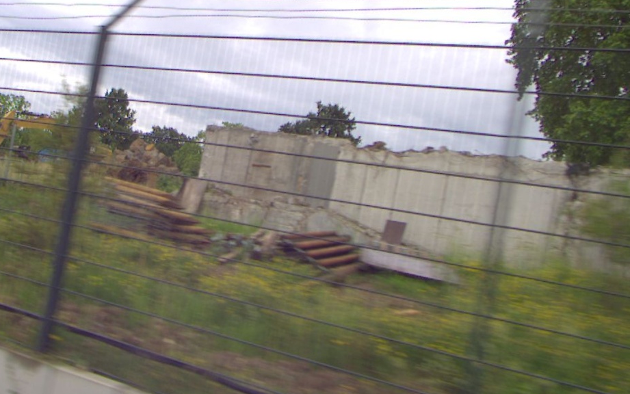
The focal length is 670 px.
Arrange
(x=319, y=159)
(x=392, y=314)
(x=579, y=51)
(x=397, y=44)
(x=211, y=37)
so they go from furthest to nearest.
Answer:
(x=319, y=159) > (x=392, y=314) > (x=211, y=37) > (x=397, y=44) > (x=579, y=51)

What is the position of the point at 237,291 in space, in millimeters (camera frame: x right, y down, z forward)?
(-656, 769, 5669)

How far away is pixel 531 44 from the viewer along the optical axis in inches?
130

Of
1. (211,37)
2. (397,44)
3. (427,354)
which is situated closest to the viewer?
(397,44)

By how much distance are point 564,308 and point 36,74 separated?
15.0 feet

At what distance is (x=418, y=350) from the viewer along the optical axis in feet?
16.6

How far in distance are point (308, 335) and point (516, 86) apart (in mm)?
2324

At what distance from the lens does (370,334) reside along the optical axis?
17.0ft

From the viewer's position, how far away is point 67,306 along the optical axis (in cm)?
534

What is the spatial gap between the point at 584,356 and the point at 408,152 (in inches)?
561

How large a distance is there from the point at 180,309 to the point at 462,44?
3130 mm

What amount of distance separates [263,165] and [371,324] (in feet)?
54.9

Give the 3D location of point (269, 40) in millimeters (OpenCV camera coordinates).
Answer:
(-260, -833, 3786)

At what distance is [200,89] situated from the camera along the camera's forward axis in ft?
12.8

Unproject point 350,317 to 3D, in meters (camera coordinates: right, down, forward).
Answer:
(0.25, 0.88, 5.22)

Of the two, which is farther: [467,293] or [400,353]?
[467,293]

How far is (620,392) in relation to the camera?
4.66 metres

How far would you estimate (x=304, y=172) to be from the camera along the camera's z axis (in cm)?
2133

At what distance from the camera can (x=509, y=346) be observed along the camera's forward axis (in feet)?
16.2

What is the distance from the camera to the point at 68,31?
433 centimetres

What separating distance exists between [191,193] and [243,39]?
14.1 m

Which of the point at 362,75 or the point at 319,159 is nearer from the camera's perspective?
the point at 362,75

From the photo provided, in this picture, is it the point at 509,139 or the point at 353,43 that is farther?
the point at 353,43
